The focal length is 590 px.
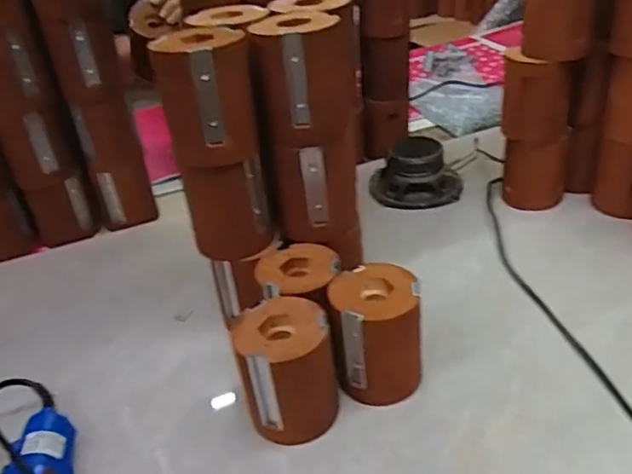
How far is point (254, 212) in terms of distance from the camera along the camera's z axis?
1.840ft

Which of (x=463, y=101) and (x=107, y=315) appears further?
(x=463, y=101)

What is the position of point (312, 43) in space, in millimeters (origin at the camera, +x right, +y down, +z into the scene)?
(-3, -160, 489)

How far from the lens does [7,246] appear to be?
0.819m

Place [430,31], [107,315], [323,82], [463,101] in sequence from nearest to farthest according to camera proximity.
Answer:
[323,82] < [107,315] < [463,101] < [430,31]

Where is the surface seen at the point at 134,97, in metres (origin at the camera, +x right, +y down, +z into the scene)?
(-0.247, -0.189, 0.806)

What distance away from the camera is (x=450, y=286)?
2.129ft

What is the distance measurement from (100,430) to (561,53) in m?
0.640

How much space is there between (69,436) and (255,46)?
1.203 ft

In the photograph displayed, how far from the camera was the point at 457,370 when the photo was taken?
541mm

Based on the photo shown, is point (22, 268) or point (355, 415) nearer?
point (355, 415)

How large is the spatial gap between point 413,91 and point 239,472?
84.5cm

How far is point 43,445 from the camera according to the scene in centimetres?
48.0

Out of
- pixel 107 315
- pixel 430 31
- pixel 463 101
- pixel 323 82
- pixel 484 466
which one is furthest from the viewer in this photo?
pixel 430 31

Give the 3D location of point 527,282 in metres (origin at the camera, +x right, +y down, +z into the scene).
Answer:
(0.234, 0.050, 0.655)

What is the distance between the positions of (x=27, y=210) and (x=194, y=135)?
1.391 feet

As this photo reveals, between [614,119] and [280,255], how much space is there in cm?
43.2

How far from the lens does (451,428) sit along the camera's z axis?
49.3 cm

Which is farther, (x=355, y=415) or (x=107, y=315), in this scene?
(x=107, y=315)

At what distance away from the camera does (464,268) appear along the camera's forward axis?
68.5 centimetres

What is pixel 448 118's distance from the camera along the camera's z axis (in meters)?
1.060

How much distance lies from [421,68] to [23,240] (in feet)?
2.887

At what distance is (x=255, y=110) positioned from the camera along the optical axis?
52.8 centimetres
